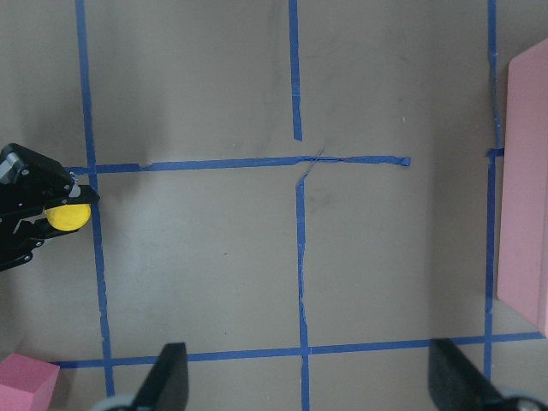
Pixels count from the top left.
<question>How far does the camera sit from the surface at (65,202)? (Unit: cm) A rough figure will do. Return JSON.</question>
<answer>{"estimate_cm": 37}</answer>
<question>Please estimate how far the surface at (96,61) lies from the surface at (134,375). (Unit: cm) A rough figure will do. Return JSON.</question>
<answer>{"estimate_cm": 38}</answer>
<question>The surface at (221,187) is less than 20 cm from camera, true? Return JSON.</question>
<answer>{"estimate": false}</answer>
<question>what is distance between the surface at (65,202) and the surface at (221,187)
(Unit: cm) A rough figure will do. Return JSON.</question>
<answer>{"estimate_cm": 17}</answer>
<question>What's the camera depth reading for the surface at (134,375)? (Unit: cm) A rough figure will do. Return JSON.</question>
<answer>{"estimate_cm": 49}</answer>
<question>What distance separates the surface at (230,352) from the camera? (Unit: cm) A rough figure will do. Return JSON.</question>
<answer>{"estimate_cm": 49}</answer>
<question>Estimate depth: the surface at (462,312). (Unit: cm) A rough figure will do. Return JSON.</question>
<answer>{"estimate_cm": 50}</answer>
